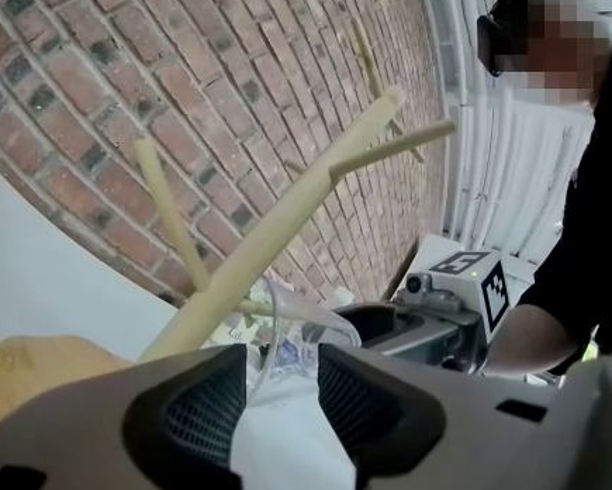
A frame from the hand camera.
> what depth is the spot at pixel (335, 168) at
Estimated at 118 mm.
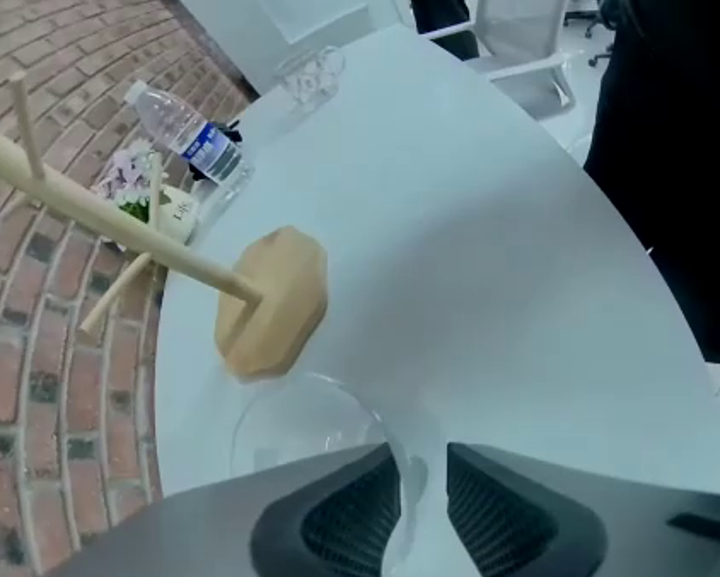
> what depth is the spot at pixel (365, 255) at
Estimated at 228 mm.
